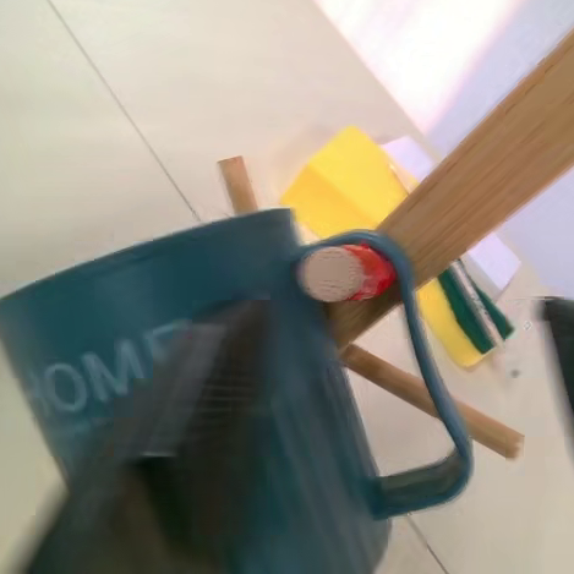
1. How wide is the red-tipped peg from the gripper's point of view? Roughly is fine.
13 mm
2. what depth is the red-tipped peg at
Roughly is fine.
108 mm
